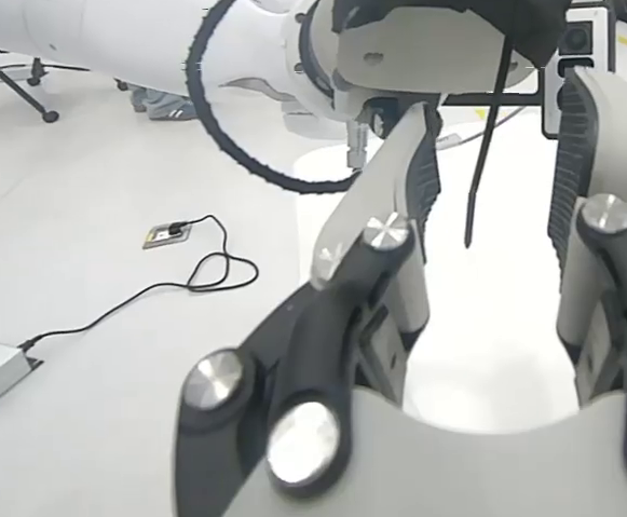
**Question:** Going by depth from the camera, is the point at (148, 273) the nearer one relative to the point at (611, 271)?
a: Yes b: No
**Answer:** b: No

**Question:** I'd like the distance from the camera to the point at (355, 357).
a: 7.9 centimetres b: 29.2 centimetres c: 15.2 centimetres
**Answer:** a: 7.9 centimetres

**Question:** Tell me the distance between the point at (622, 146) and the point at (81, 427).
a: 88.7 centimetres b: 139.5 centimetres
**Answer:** b: 139.5 centimetres

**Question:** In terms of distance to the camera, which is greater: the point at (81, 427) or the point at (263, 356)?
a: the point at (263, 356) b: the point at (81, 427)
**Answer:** b: the point at (81, 427)

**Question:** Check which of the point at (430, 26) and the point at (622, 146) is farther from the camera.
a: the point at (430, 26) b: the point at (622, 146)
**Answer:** a: the point at (430, 26)

